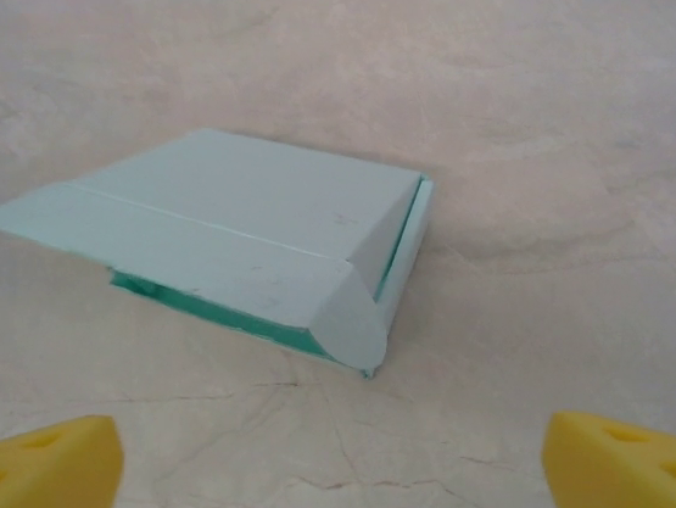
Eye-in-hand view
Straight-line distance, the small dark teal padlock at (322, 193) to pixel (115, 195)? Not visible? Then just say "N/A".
N/A
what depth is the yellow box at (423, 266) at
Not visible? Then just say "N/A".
N/A
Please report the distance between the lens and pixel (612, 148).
Approx. 286 mm.
